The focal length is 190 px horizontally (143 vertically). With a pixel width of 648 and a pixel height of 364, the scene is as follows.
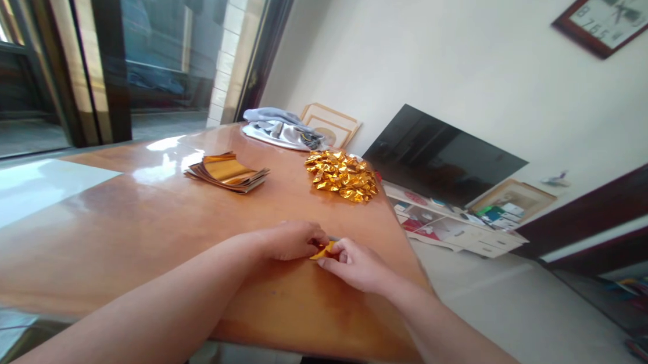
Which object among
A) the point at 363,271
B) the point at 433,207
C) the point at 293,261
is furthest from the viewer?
the point at 433,207

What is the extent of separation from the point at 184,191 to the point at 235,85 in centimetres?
122.1

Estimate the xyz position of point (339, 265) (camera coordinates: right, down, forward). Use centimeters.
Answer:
(2.5, 17.7, 28.8)

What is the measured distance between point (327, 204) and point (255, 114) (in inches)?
29.39

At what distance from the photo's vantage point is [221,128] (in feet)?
4.772

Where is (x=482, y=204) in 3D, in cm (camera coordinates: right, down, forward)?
(172.9, 32.5, 195.8)

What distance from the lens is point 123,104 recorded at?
23.70 inches

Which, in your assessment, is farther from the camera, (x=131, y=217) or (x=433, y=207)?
(x=433, y=207)

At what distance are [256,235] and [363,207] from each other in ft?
1.373

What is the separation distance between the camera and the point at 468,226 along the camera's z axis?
185.8cm

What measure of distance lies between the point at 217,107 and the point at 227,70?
315 mm

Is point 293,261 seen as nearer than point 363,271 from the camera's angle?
No

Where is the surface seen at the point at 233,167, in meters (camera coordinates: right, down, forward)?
(-0.224, -0.047, 0.469)

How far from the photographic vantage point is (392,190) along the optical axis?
168.6 centimetres

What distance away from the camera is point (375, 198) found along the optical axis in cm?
71.2

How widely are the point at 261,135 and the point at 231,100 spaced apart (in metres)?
0.689

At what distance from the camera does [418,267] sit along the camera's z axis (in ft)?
1.393

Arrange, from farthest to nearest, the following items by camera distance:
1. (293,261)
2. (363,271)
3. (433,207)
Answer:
(433,207)
(293,261)
(363,271)

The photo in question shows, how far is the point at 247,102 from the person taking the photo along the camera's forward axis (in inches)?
52.89

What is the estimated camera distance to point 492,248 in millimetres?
2009

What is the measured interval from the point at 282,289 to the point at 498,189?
251.6cm

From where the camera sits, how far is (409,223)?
205.3 centimetres
